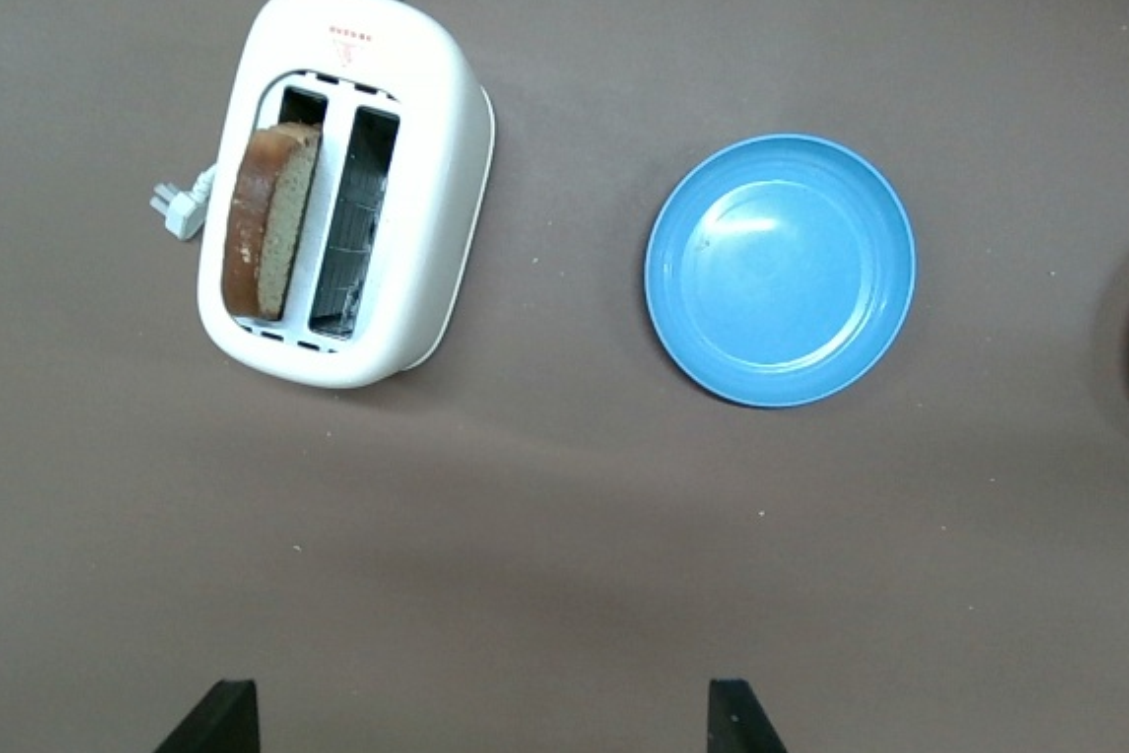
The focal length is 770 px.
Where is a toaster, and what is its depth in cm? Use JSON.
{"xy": [345, 62], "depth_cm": 41.1}
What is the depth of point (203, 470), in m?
0.62
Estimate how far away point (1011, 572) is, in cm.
61.4
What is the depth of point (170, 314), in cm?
60.1
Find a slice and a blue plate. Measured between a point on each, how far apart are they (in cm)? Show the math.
Slice: pixel (276, 172), depth: about 38.0 cm
Blue plate: pixel (779, 255), depth: about 57.0 cm
Gap in the image plane: about 31.2 cm
Depth gap = 57.0 - 38.0 = 19.0 cm
Distance = sqrt(gap in the image plane^2 + depth gap^2) = sqrt(31.2^2 + 19.0^2) = 36.5 cm
